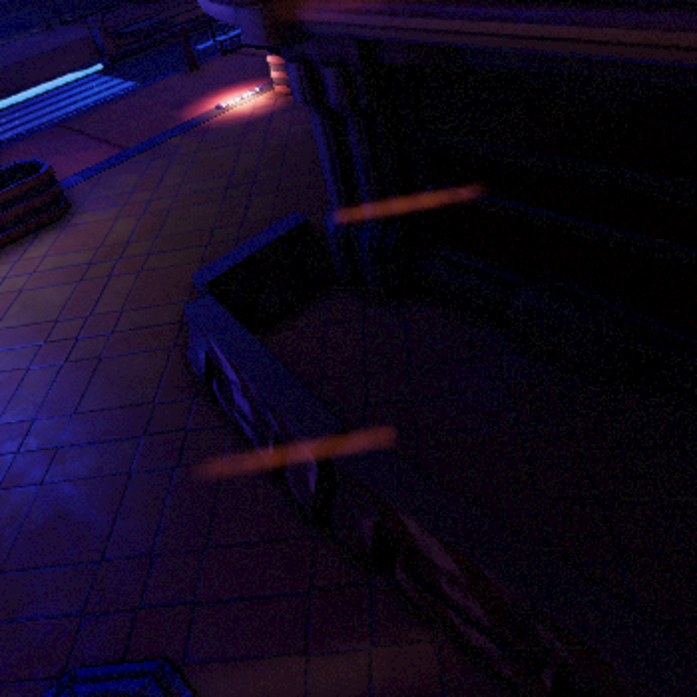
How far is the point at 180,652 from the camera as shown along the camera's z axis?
4646mm

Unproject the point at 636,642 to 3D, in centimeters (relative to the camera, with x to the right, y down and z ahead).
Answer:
(145, 146, 327)

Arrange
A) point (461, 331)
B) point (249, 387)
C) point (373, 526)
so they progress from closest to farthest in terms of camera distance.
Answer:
point (373, 526)
point (249, 387)
point (461, 331)

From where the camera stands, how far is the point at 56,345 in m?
7.81

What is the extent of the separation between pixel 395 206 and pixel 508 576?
4.01 m

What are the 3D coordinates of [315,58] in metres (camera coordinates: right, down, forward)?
(-0.30, -2.73, 5.82)

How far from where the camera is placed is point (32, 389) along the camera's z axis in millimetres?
7248

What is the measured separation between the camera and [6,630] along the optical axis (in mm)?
5051

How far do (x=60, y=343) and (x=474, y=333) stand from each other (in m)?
4.97

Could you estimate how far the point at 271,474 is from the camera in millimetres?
5672

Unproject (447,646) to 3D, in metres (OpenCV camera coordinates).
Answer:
(0.65, 1.94, 4.31)

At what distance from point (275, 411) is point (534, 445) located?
2.17m

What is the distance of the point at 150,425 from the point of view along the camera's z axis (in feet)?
21.1

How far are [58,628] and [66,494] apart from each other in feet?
4.32

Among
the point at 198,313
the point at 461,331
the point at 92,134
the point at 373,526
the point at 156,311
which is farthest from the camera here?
the point at 92,134

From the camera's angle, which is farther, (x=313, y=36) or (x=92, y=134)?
(x=92, y=134)

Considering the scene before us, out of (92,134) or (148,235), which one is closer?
(148,235)

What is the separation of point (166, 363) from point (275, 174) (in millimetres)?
4504

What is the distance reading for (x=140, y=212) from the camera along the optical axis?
10.2 meters

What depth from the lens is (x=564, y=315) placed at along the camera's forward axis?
5.67m

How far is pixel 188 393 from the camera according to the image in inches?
263

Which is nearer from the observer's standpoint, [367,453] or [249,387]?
[367,453]

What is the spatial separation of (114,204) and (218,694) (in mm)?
8425
